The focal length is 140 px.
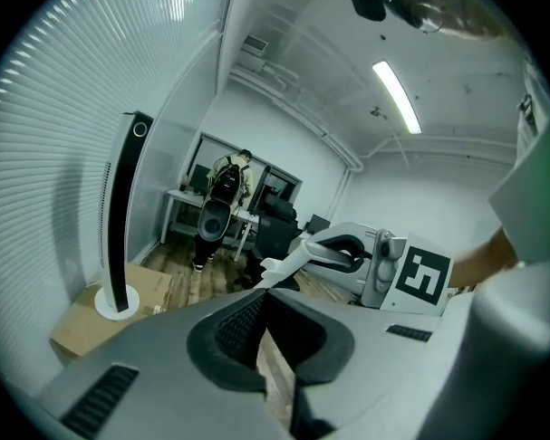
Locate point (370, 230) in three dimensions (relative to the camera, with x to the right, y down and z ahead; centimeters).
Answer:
(13.6, 1.4, 17.4)

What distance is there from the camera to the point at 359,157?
3005 mm

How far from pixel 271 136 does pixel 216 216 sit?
1.97m

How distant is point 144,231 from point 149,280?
0.82 meters

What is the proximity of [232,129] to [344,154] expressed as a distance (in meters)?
2.49

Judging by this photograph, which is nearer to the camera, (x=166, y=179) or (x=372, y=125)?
(x=166, y=179)

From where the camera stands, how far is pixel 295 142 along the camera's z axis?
262.6 cm

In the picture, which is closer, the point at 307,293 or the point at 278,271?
the point at 278,271

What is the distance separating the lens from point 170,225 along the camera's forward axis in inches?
81.29

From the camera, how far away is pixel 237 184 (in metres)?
1.43

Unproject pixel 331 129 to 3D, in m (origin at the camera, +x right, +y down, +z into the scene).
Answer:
(1.154, -1.853, 2.405)

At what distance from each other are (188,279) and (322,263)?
162.6 centimetres

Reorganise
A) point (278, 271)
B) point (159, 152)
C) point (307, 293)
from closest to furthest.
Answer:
1. point (278, 271)
2. point (159, 152)
3. point (307, 293)

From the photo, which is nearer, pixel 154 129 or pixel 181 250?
pixel 154 129

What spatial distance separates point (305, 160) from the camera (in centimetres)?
283.3

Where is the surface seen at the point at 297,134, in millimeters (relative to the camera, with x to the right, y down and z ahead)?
(484, -1788, 2586)

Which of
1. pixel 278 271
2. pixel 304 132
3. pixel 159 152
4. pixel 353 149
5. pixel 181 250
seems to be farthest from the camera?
pixel 353 149

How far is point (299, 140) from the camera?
2.65 meters

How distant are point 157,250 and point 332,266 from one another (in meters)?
2.07

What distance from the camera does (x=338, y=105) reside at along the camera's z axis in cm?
220.2

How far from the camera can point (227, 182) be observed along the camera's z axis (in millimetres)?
1390

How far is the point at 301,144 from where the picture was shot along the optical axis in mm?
2686

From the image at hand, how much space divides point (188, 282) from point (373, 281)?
1653 mm
